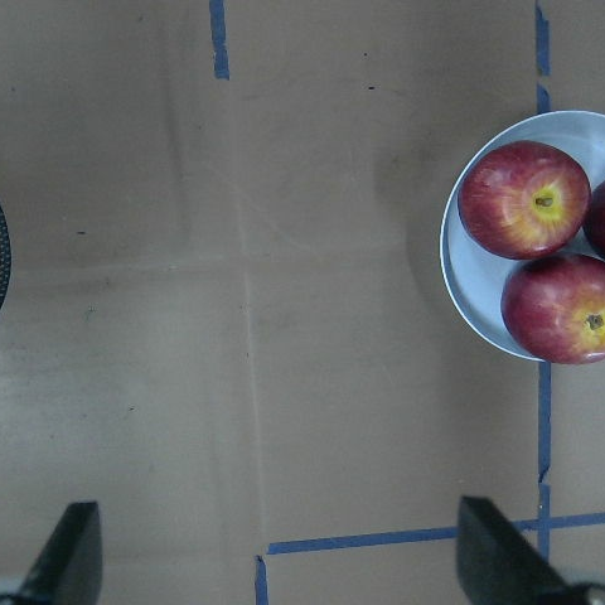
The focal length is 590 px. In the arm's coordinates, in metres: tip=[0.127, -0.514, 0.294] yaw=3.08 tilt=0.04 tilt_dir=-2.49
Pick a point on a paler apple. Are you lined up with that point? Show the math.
Paler apple: pixel (524, 195)
Spot straight below the gripper: (240, 348)
Error right in the picture ~ 0.178 m
Error up in the picture ~ 0.105 m
Picture right, in the arm's axes = (cos(yaw), sin(yaw)) = (cos(3.08), sin(3.08)) = (-0.998, 0.062)
Picture up, in the arm's axes = (-sin(yaw), cos(yaw)) = (-0.062, -0.998)
Move = error right * picture right + error up * picture up = 0.178 * (-0.998, 0.062) + 0.105 * (-0.062, -0.998) = (-0.184, -0.094) m
New position = tip + move = (0.127, -0.514) + (-0.184, -0.094) = (-0.057, -0.608) m
Distance to move = sqrt((-0.184)**2 + (-0.094)**2) = 0.207 m
Lined up (within 0.02 m)? 0.207 >= 0.02, so no
